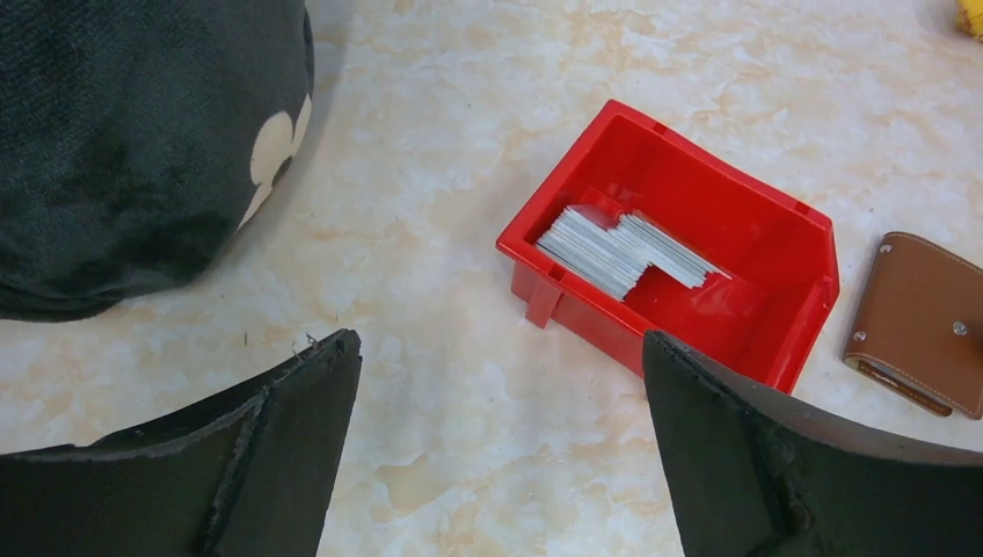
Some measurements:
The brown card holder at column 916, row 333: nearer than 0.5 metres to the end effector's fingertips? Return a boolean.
true

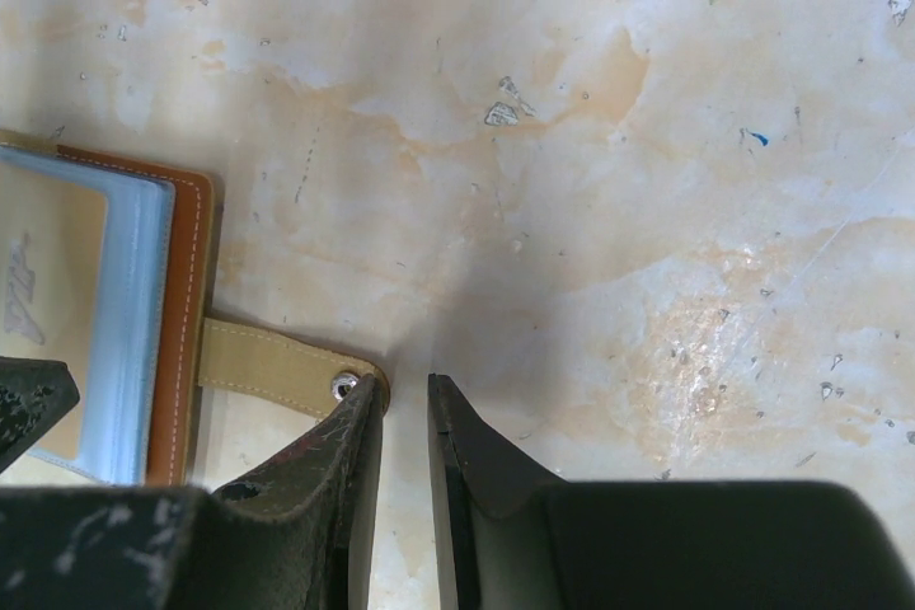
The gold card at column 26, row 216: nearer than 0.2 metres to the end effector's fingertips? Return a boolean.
true

